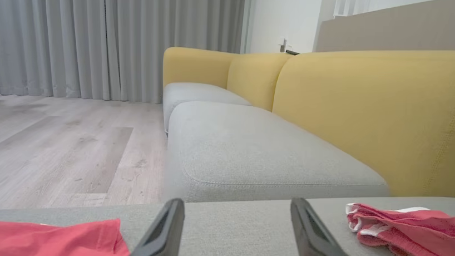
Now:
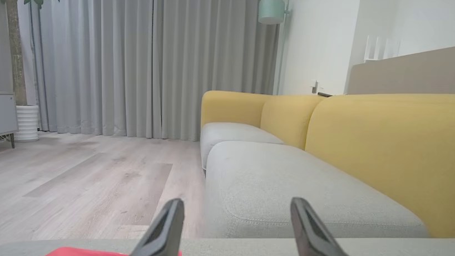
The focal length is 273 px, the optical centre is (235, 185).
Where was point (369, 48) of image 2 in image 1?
[338, 3]
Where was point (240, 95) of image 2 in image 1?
[204, 53]
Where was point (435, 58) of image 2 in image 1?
[405, 14]
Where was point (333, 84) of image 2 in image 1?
[302, 41]
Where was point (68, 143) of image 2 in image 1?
[13, 106]
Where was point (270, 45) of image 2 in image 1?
out of view
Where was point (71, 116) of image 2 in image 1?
[15, 75]
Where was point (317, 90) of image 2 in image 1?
[286, 48]
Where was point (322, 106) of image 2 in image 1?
[290, 65]
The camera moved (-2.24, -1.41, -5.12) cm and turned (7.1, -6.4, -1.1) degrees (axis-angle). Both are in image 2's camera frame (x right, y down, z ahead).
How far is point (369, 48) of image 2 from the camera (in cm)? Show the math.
Match in image 1: (338, 3)
Lens distortion: too large to triangulate
Depth by eye ≈ 168.3 cm
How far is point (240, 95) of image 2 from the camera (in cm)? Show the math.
Match in image 1: (204, 53)
Lens distortion: small
Corrected for the turn = (204, 53) rotated by (-7.1, 6.4, 1.1) degrees = (238, 93)
Shift in x = 238 − 240 = -2 px, too small to triangulate
Depth by eye ≈ 277.7 cm
